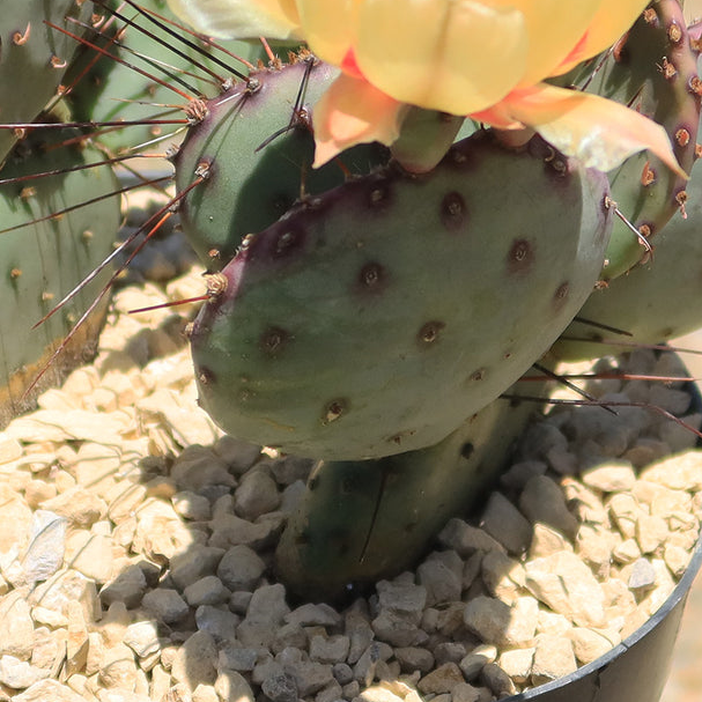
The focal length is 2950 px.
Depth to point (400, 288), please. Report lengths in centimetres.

Estimated at 40 centimetres.

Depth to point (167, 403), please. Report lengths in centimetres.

Estimated at 52 centimetres.

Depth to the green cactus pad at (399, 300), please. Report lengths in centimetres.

Estimated at 40 centimetres.

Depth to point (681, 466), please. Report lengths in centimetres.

Estimated at 51 centimetres.

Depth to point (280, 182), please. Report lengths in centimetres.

Estimated at 43 centimetres.

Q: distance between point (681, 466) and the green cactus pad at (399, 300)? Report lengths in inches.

Around 5 inches, point to point.

